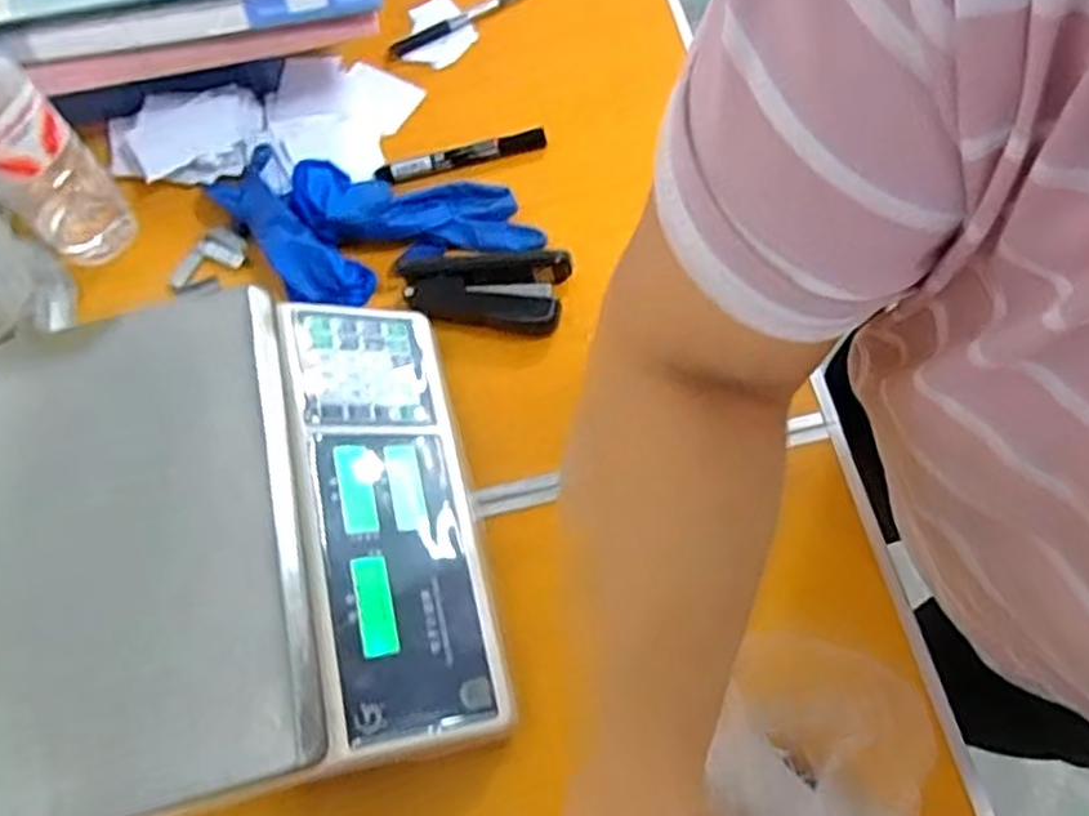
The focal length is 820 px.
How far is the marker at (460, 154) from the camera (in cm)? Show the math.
Opposite edges: (376, 178), (547, 138)
Physical span across the view: about 14.6 cm
Span in pixels = sqrt((547 - 376)^2 + (178 - 138)^2) = 176 px
Depth = focal length * physical span / span in pixels = 820 * 14.6 / 176 = 68.0 cm
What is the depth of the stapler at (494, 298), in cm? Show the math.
Opposite edges: (396, 272), (572, 272)
Physical span across the view: about 12.8 cm
Span in pixels = 572 - 396 = 176 px
Depth = focal length * physical span / span in pixels = 820 * 12.8 / 176 = 59.6 cm
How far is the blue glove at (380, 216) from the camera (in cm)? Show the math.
Opposite edges: (208, 192), (546, 237)
Physical span across the view: about 26.6 cm
Span in pixels = sqrt((546 - 208)^2 + (237 - 192)^2) = 341 px
Depth = focal length * physical span / span in pixels = 820 * 26.6 / 341 = 64.0 cm
